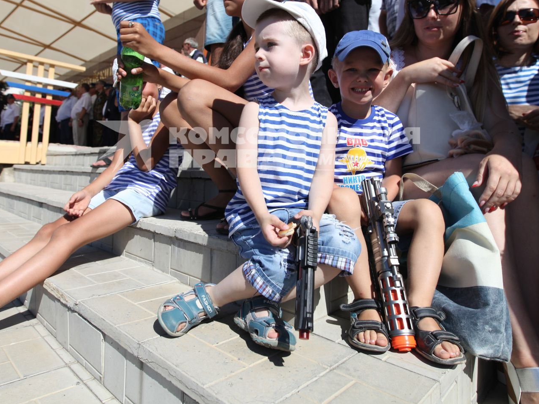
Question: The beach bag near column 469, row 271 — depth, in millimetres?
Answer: 840 mm.

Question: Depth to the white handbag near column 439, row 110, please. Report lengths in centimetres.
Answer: 108 cm.

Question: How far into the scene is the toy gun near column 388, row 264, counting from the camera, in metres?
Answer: 0.87 m.

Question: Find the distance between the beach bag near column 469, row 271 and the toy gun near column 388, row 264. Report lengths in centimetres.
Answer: 15 cm.

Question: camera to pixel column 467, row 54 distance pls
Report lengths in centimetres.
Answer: 113 cm.

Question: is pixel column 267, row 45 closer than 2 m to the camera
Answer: Yes.

